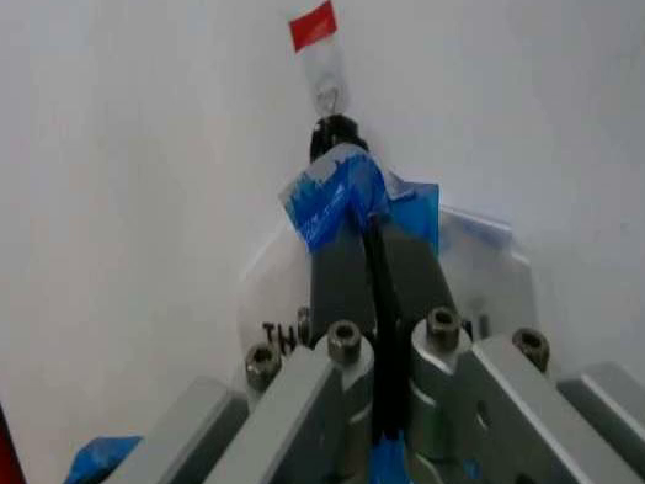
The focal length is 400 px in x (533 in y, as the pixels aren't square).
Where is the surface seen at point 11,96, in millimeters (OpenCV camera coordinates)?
(-478, -168, 602)

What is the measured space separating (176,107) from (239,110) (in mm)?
92

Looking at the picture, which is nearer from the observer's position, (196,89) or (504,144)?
(504,144)

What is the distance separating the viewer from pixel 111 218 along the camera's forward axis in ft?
1.888

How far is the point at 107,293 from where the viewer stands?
608 mm

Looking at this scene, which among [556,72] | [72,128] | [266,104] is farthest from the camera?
[72,128]

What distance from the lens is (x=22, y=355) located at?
723 millimetres

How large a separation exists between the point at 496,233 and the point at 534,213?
0.038 metres

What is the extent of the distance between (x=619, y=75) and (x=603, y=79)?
0.011m

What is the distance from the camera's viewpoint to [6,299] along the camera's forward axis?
0.708 m

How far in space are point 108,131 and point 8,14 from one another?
21.4cm

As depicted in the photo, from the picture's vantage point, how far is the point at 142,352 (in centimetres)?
60.4

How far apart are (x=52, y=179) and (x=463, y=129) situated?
0.595 meters

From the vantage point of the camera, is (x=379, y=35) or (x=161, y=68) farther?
(x=161, y=68)

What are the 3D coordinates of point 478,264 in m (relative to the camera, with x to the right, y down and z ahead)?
(0.149, 0.016, 0.382)

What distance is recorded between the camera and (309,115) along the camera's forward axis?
0.436 metres

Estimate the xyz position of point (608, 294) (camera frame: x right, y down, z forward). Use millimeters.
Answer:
(262, 36, 363)

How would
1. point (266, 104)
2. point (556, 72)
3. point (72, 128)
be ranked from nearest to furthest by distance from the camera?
1. point (556, 72)
2. point (266, 104)
3. point (72, 128)

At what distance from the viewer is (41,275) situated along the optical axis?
660 mm

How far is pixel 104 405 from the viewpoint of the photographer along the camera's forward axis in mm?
662

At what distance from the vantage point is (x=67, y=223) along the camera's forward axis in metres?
0.612

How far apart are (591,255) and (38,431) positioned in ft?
2.976

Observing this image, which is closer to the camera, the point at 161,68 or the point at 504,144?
the point at 504,144
